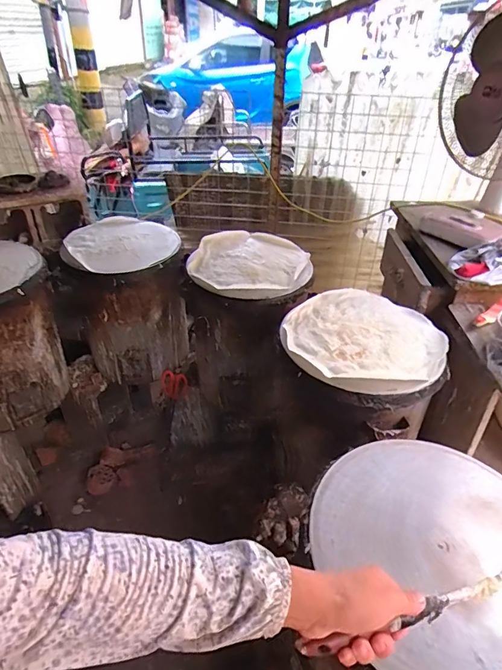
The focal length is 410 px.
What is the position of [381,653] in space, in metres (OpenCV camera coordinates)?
(0.119, 0.292, 0.376)

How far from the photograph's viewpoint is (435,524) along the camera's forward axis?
604 millimetres

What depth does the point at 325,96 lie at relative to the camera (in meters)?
1.660

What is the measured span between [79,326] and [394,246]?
1226mm

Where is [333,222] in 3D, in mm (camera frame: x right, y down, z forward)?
(386, -527, 1923)

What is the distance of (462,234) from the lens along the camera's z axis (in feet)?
4.013

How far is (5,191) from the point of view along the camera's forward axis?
1.335m

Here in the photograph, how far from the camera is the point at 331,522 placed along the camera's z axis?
24.03 inches

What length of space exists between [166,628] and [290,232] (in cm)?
177.9

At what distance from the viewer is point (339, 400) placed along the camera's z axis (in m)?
0.848

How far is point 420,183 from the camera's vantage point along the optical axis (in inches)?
70.27

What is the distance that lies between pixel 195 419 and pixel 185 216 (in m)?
0.975

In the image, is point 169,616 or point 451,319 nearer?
point 169,616

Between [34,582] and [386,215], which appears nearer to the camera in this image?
[34,582]

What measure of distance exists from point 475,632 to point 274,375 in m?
0.855

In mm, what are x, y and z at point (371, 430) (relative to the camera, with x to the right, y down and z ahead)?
(250, 197, 851)

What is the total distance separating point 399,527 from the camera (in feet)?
1.966

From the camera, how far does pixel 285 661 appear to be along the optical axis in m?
1.063

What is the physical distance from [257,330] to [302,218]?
0.952 m

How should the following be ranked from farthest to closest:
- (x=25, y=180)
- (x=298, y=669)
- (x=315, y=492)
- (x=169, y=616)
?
(x=25, y=180) > (x=298, y=669) > (x=315, y=492) > (x=169, y=616)

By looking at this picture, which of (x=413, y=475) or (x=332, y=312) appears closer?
(x=413, y=475)

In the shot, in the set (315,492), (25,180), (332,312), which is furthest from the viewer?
(25,180)

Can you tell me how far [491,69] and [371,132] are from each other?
710 millimetres
